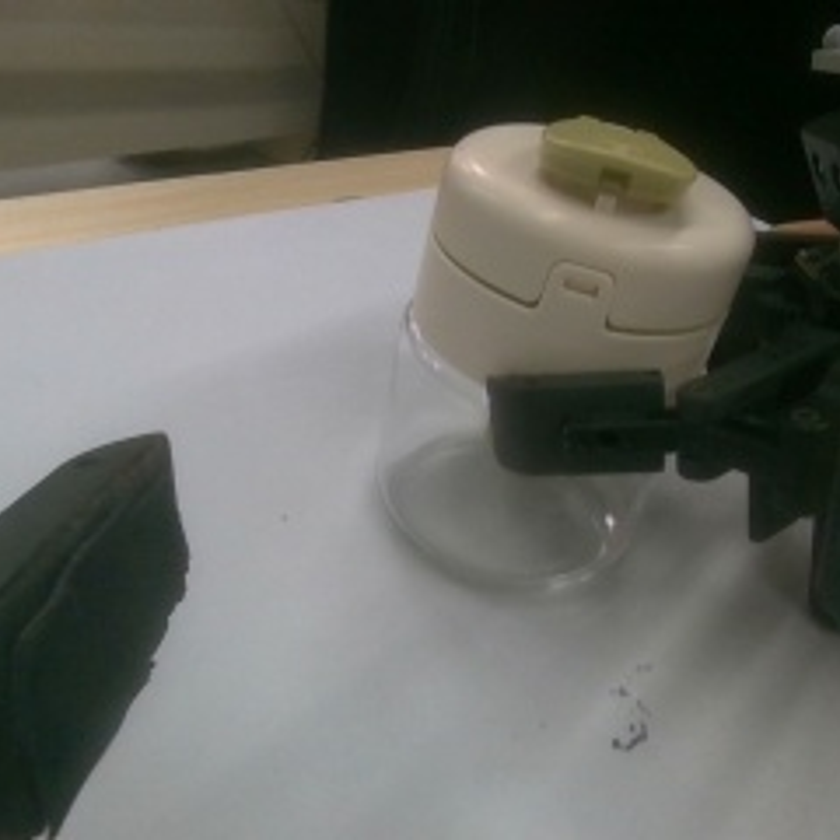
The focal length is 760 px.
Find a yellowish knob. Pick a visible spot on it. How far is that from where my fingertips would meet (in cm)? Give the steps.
Where the fingertips would meet: pixel (491, 470), depth ~ 11.4 cm
Yellowish knob: pixel (617, 155), depth ~ 16.0 cm
Ahead = object depth - fingertip depth = 16.0 - 11.4 = 4.6 cm
Right of the fingertips ~ 3.1 cm
Down from the fingertips ~ -6.3 cm
Total distance = sqrt(ahead**2 + right**2 + down**2) = sqrt(4.6**2 + 3.1**2 + (-6.3)**2) = 8.4 cm
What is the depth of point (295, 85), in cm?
168.0
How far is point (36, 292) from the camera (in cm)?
30.5
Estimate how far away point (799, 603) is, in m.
0.249
